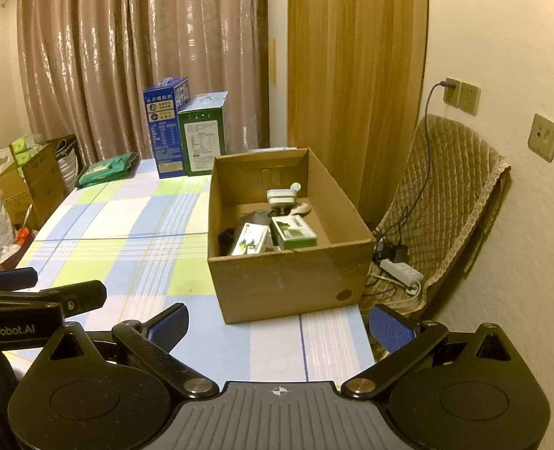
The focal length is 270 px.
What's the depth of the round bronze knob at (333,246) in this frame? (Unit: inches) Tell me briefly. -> I can't spot any round bronze knob.
Point to the padded chair. -> (446,205)
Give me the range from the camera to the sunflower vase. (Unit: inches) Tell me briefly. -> The camera can't see the sunflower vase from here.
Is the camera closer to the spot at (45,213) than to the spot at (145,65)? Reply YES or NO. -> YES
Give a pixel on a white illustrated carton, and its distance along the optical axis in inches. -> (250,239), 17in
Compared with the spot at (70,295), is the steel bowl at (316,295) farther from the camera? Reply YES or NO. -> I can't find the steel bowl in this picture.
Distance of the blue carton from the lens? (Unit: inches) Tell me briefly. -> It's about 28in away.
